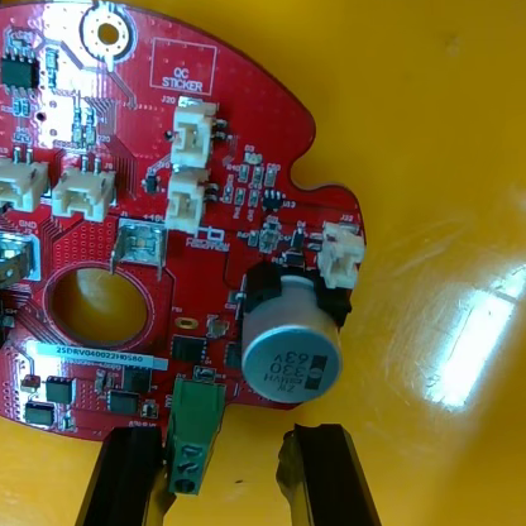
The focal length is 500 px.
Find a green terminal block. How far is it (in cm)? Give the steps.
Pixel: (195, 419)
Edge pixels: (185, 494), (201, 382)
Apparent size = sqrt((201 - 185)^2 + (494 - 382)^2) = 113 px
Physical size: about 2.1 cm
Distance from the camera = focal length * physical size / apparent size = 500 * 2.1 / 113 = 9.3 cm
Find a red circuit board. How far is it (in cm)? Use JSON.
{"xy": [132, 108], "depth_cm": 7.8}
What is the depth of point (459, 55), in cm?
8.6
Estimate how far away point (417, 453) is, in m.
0.111
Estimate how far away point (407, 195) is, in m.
0.094
